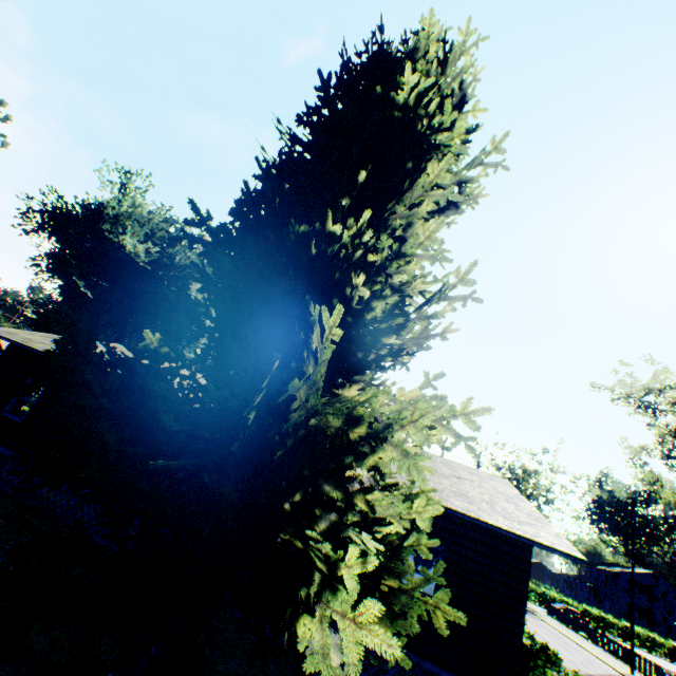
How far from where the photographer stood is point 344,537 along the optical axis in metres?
5.72

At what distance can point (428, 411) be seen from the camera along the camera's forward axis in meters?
4.75

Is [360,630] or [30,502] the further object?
[30,502]

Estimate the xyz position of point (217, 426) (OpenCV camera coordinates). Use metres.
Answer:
(-2.53, 1.85, 7.08)

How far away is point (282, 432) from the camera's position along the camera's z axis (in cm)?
540

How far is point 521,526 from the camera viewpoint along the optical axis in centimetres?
863

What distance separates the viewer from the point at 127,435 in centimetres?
574

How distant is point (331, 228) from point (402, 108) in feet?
15.4

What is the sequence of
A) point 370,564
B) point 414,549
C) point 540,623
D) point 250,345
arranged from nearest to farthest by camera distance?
point 370,564
point 250,345
point 414,549
point 540,623

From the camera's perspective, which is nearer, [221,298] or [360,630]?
[360,630]

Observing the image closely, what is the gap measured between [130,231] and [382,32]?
2628 cm

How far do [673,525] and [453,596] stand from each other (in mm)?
99276

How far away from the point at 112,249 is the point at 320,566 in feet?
96.5

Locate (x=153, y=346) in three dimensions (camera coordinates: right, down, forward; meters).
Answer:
(-5.08, 0.25, 9.32)

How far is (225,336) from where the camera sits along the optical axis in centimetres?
746

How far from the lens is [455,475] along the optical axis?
1211cm

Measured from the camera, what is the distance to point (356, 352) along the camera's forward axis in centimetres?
744

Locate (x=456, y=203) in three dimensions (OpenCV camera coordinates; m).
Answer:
(3.82, -4.32, 10.85)

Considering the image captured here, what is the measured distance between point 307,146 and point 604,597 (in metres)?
86.1

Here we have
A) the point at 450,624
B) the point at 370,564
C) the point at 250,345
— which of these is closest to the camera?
the point at 370,564

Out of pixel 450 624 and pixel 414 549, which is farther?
pixel 414 549

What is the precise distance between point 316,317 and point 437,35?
446 inches

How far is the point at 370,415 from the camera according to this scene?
16.0 ft
